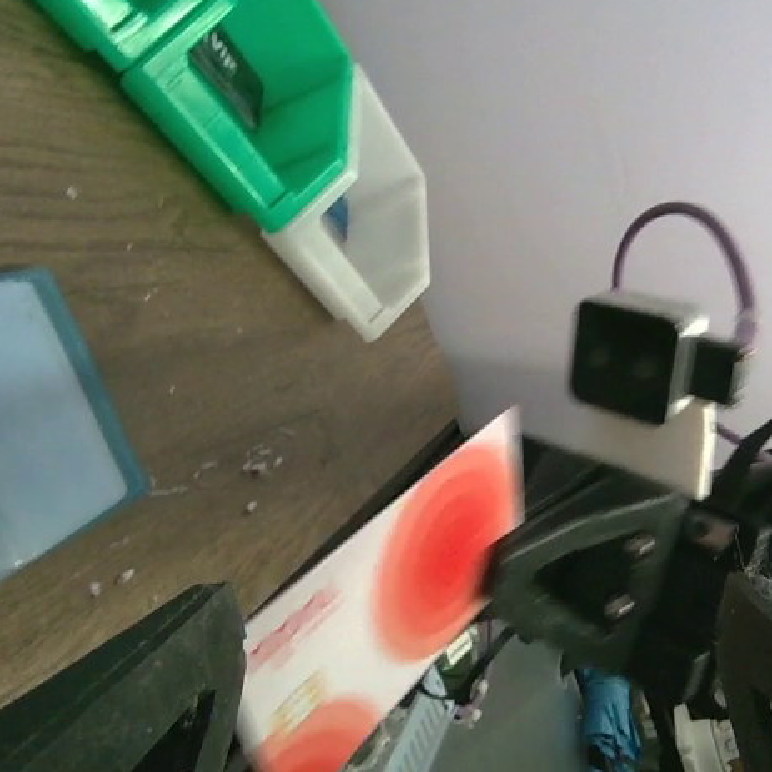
Q: In order to align with the card holder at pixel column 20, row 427, should the arm translate left or right? Use a full sentence.
A: Horizontally, the card holder is offset from the gripper to the left.
Q: Relative to my gripper, is the red-marked credit card on the left or the right? Use a full sentence.
A: To reach the red-marked credit card, the hand has to go left.
Q: how far ahead of the gripper tips is the red-marked credit card along its axis
Use a full sentence.
A: Depth-wise, along the approach, the red-marked credit card lies in front of the fingers by 4.1 cm.
Q: Camera distance of the card holder? Use a full sentence.
A: Measured from the camera, the card holder is 23.5 cm away.
